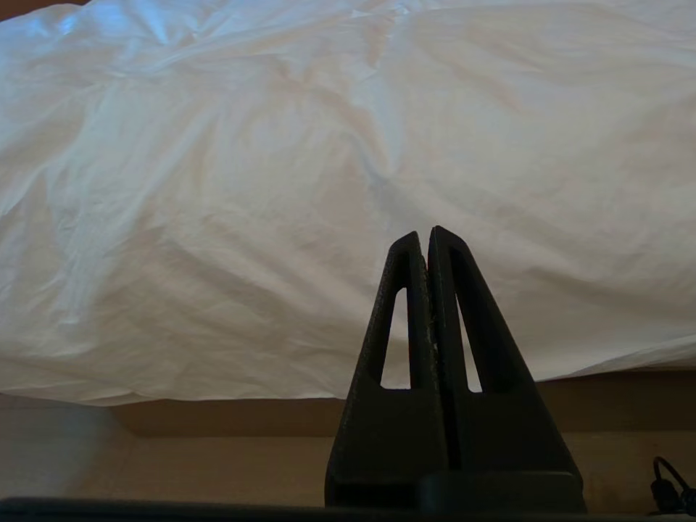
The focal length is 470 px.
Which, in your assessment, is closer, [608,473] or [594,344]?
[594,344]

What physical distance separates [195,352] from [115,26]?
22.25 inches

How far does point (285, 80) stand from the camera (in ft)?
1.57

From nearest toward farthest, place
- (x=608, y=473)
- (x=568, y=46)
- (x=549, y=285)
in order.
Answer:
(x=549, y=285) → (x=568, y=46) → (x=608, y=473)

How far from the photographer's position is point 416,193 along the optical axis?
379 millimetres

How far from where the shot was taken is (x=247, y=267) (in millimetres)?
411

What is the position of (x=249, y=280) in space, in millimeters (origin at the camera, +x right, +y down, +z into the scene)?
(-83, 17, 414)

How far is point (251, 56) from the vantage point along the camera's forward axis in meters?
0.55

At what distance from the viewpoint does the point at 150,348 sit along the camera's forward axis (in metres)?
0.47

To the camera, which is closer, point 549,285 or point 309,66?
point 549,285

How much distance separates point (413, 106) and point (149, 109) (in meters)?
0.25

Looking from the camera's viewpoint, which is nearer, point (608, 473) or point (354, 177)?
point (354, 177)

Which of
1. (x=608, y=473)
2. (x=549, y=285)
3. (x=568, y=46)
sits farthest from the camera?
(x=608, y=473)

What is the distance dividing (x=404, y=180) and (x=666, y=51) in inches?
11.83

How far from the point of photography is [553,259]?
1.171ft

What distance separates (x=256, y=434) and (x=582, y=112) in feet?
2.42

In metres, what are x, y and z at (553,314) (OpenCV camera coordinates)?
(0.166, 0.043, 0.373)

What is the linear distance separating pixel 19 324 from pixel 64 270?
7.9 centimetres

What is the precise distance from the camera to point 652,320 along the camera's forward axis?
0.36m

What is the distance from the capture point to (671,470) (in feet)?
2.38

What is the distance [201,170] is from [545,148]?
0.28 meters

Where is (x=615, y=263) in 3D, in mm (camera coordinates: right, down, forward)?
(204, 2, 351)

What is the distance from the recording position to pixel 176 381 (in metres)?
0.51
